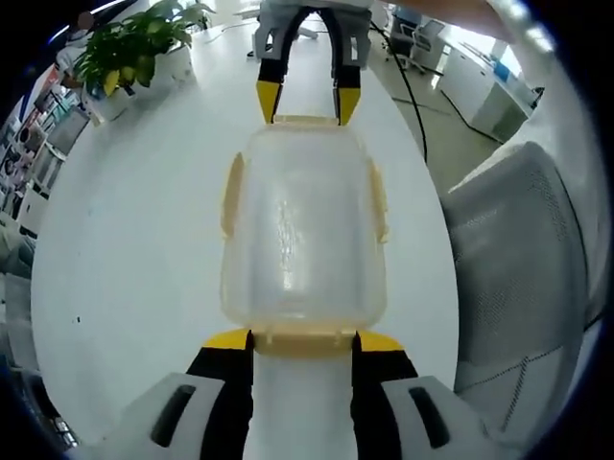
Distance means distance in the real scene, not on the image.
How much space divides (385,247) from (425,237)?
58 millimetres

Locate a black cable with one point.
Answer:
[413, 97]

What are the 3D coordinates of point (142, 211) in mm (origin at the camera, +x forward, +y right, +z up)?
(226, -236, 38)

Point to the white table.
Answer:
(126,288)

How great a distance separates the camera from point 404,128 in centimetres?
27.2

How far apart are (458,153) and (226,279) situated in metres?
1.865

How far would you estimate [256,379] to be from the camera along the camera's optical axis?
16.2 centimetres

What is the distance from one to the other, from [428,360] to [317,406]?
0.130m

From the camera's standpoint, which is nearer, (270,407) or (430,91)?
(270,407)

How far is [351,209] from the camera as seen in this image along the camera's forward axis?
186mm

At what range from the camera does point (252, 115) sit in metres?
0.280

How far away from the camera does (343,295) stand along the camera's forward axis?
0.164 metres

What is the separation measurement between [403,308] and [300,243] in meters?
0.127

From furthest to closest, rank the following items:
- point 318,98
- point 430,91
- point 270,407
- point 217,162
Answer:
point 430,91
point 318,98
point 217,162
point 270,407

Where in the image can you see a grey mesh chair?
(522, 268)

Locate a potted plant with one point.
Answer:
(134, 48)

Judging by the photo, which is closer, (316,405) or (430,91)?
(316,405)

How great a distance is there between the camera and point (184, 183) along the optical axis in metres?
0.238

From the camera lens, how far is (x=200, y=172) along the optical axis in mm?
243

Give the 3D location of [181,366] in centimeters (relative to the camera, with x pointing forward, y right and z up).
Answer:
(16.2, -13.7, -14.5)

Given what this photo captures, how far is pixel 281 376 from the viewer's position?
16.4cm

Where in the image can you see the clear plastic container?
(305, 230)
